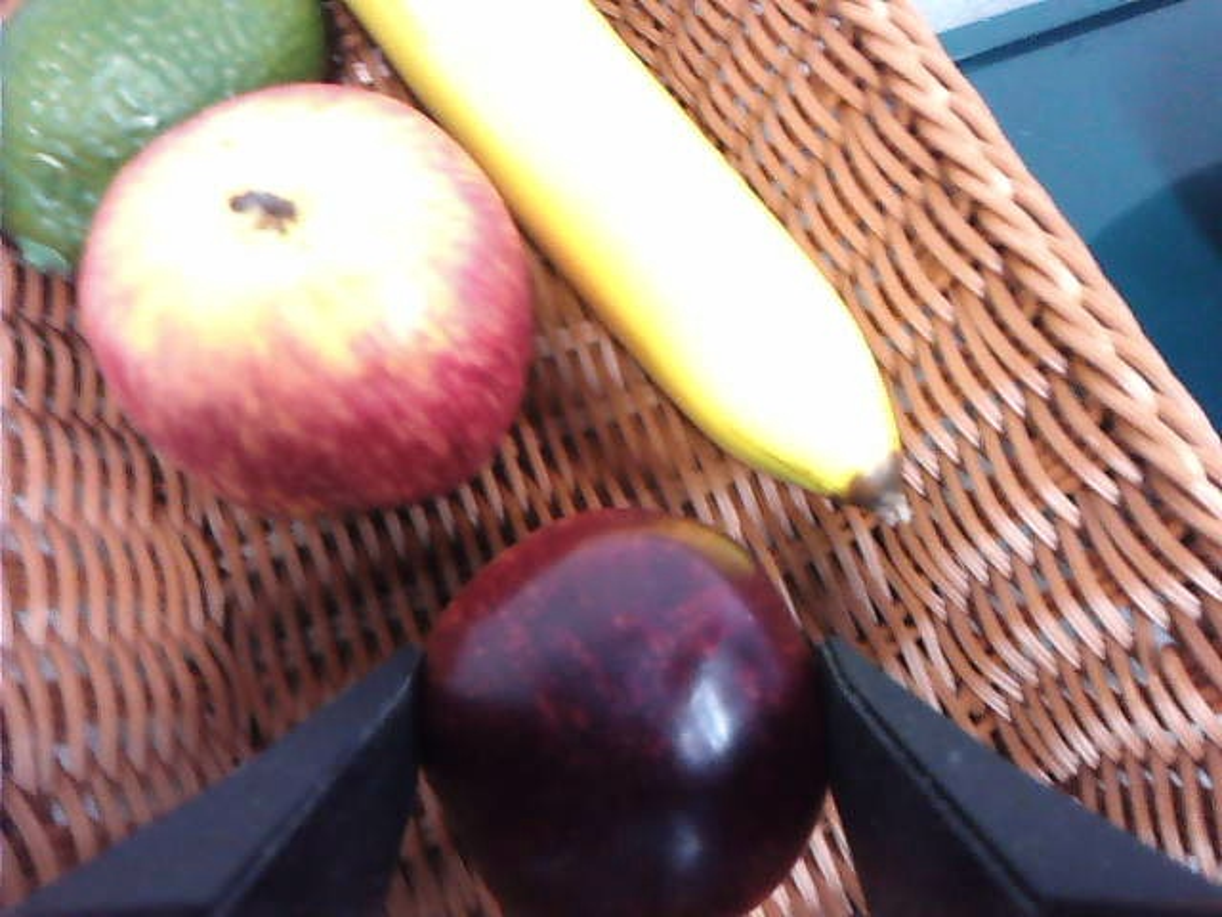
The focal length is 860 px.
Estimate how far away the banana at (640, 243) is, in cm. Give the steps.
True span ≈ 3.7 cm
Edge pixels: (583, 293), (731, 167)
Apparent span = √((731 − 583)² + (293 − 167)²) = 194 px
Distance = focal length × true span / apparent span = 860 × 3.7 / 194 = 16.4 cm
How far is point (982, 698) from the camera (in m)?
0.167
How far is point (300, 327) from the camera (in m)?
0.124
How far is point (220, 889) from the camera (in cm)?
7.0
